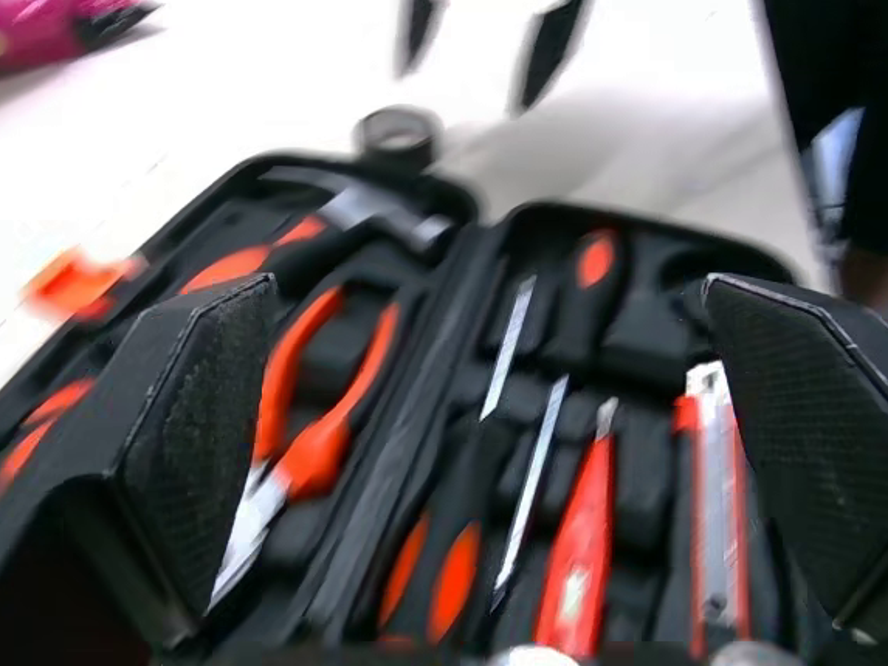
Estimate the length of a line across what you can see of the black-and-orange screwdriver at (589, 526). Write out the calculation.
Physical size ≈ 1.6 cm
Edge pixels: (561, 522), (611, 530)
Apparent size = √((611 − 561)² + (530 − 522)²) = 51 px
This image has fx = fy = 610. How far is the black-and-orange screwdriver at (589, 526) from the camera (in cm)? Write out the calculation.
Depth = focal length × physical size / apparent size = 610 × 1.6 / 51 = 19.1 cm
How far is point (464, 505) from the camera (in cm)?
19.9
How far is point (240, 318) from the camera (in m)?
0.083
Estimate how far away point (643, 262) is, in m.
0.281
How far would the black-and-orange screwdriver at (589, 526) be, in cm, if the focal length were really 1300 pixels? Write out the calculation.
Depth = focal length × physical size / apparent size = 1300 × 1.6 / 51 = 40.8 cm
